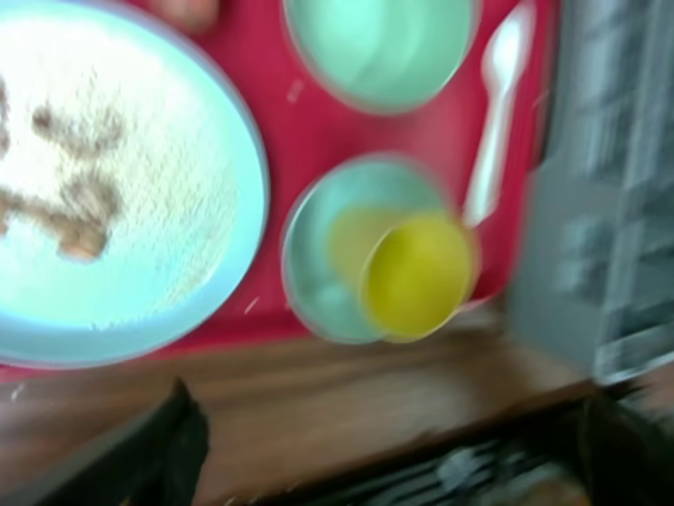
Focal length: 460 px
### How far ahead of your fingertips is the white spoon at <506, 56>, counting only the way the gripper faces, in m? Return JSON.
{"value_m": 0.300}

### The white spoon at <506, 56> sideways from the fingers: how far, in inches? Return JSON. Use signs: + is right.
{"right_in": 3.4}

